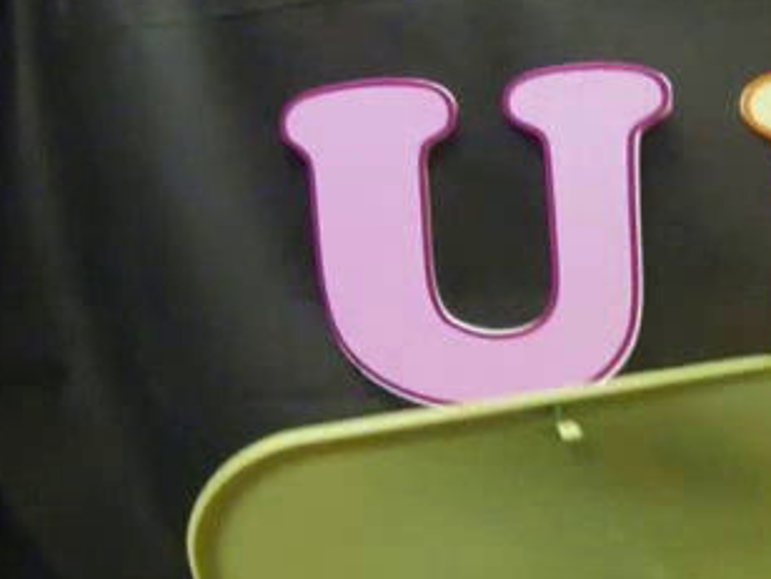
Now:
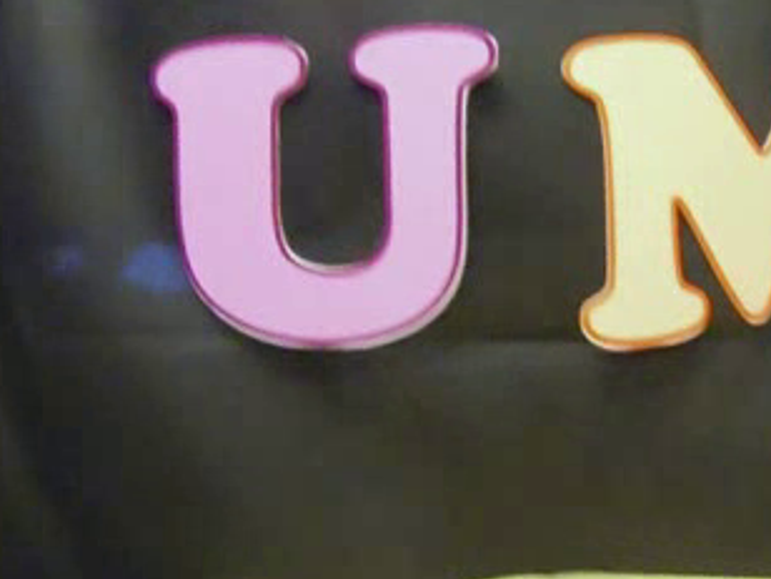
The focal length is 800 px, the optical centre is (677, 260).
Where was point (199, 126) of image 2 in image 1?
[337, 177]
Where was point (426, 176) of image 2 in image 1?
[596, 230]
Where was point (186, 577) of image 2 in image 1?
out of view
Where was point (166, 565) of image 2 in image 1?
out of view
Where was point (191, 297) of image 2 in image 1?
[341, 361]
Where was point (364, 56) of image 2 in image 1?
[519, 98]
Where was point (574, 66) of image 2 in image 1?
[753, 104]
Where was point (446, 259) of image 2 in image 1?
[621, 319]
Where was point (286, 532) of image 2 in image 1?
out of view
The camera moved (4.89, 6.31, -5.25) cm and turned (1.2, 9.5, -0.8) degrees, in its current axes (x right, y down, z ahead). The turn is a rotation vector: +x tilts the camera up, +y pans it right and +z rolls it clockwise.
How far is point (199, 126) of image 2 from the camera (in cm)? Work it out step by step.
Match in image 1: (337, 177)
Lens distortion: too large to triangulate
Estimated depth ~ 58.6 cm
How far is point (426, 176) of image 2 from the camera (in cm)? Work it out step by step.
Match in image 1: (596, 230)
Lens distortion: too large to triangulate
Estimated depth ~ 62.9 cm
